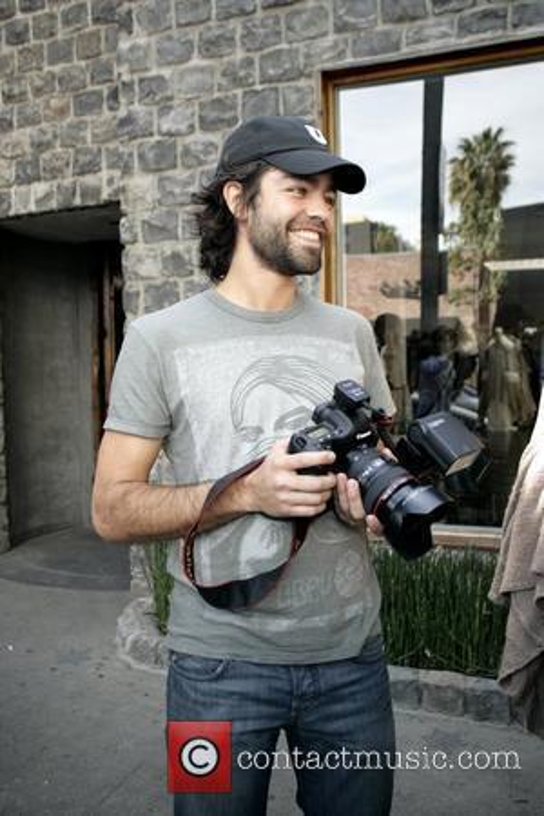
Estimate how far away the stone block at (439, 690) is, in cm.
353.3
